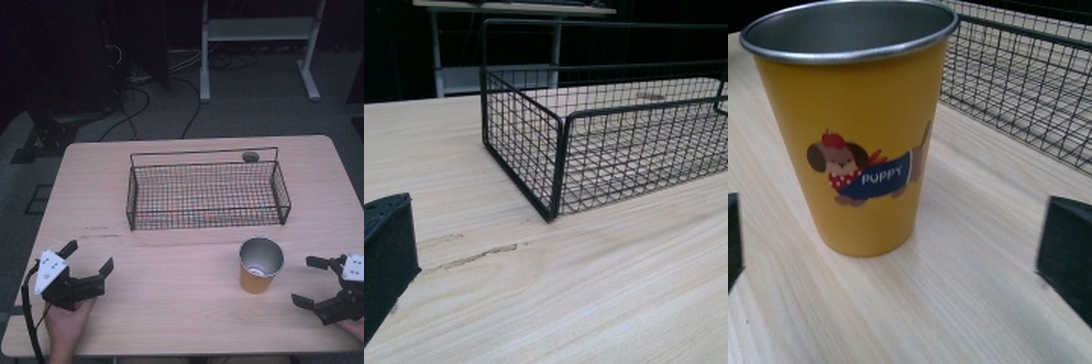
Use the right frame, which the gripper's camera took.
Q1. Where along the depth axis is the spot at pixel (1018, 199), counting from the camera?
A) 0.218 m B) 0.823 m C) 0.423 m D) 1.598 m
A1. A

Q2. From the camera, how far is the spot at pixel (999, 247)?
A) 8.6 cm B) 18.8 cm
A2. B

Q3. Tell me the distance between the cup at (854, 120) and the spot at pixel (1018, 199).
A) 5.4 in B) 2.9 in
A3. A

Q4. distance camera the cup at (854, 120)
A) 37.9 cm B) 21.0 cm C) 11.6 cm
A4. C

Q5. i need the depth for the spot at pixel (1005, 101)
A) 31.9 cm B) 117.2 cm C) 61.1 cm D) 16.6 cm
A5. A

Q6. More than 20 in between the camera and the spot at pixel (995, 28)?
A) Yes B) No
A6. B

